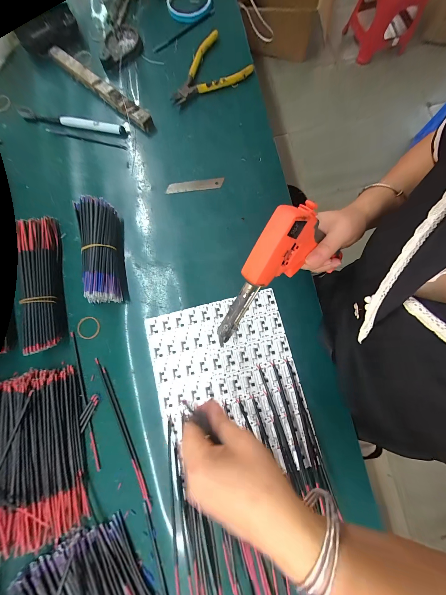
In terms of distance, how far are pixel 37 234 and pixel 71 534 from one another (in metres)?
0.403

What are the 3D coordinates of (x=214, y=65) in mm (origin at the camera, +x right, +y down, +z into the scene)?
(-16, -420, 406)

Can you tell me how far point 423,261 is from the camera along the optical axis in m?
0.166

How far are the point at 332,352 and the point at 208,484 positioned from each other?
21.9cm

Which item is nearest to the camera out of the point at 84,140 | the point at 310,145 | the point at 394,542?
the point at 394,542

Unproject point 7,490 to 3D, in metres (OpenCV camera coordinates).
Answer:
(-0.262, 0.235, 0.273)

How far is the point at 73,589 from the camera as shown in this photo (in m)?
0.268

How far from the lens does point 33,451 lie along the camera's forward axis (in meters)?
0.287

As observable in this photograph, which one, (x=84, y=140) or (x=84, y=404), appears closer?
(x=84, y=404)

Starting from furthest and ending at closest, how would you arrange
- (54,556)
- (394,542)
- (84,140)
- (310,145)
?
1. (310,145)
2. (84,140)
3. (54,556)
4. (394,542)

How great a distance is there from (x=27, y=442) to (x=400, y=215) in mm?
550

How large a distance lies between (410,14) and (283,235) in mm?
2231

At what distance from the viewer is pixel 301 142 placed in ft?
4.402

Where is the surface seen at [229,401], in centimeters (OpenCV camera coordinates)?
(0.8, 14.4, 31.2)

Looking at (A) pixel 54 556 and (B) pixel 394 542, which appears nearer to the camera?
(B) pixel 394 542

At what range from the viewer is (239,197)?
0.360m

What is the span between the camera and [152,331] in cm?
33.1

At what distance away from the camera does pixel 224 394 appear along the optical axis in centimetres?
31.4

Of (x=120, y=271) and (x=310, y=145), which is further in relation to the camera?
(x=310, y=145)

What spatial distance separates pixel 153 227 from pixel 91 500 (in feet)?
1.271

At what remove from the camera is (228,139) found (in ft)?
1.230

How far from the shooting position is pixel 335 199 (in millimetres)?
1194

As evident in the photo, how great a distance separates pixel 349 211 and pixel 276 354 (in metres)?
0.207
